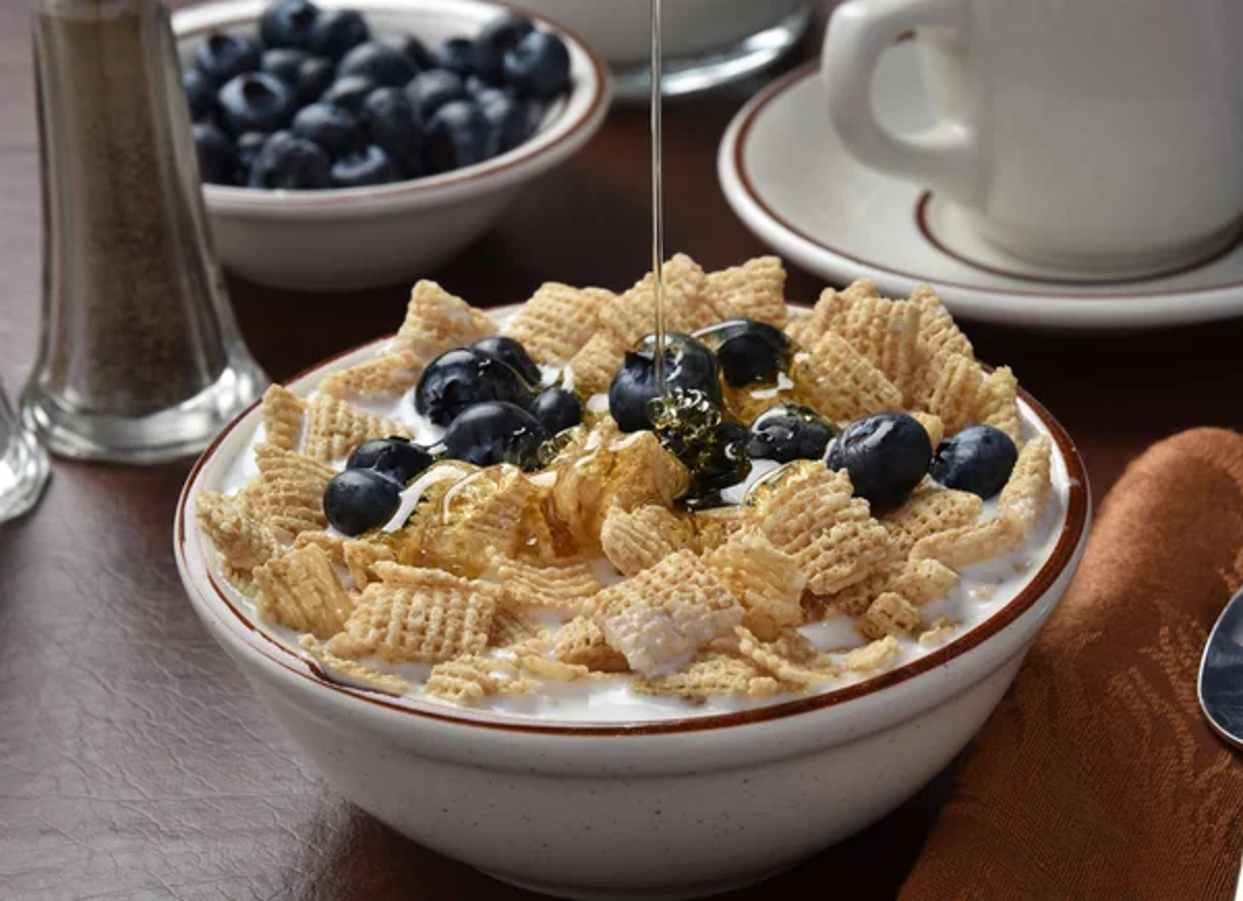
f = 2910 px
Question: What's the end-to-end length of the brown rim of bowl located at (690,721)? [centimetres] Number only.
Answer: 12.6

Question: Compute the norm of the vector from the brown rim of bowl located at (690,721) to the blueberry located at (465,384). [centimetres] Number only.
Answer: 9.3

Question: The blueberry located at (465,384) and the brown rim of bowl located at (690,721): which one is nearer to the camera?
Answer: brown rim of bowl

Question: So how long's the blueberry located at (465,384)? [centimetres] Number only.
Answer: 1.7

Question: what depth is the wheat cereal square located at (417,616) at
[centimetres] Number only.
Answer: 40.5

